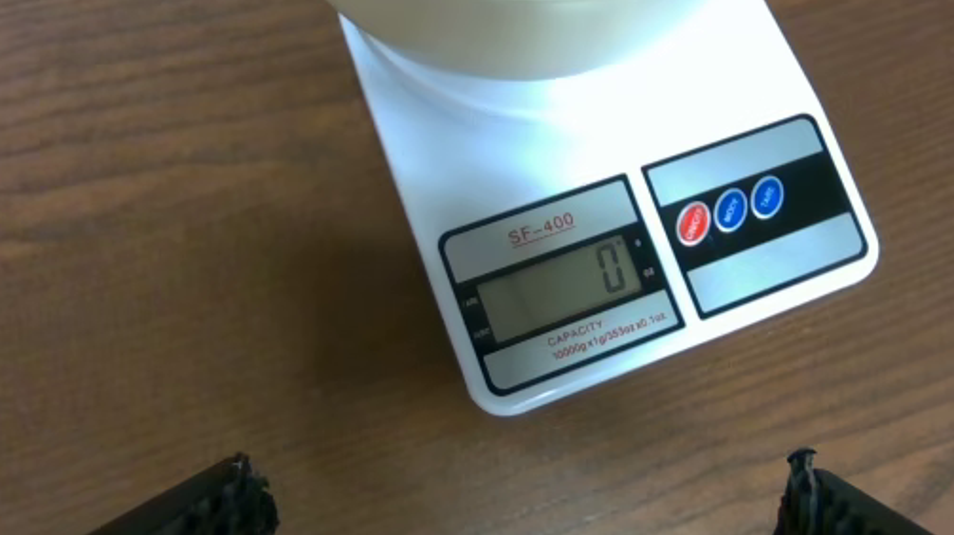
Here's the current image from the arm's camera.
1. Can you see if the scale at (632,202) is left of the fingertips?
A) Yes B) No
B) No
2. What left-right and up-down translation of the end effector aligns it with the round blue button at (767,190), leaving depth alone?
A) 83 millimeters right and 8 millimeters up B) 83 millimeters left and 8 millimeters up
A) 83 millimeters right and 8 millimeters up
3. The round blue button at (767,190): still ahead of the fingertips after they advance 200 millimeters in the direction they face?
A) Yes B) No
B) No
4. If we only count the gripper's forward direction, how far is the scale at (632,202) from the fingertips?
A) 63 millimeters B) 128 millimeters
B) 128 millimeters
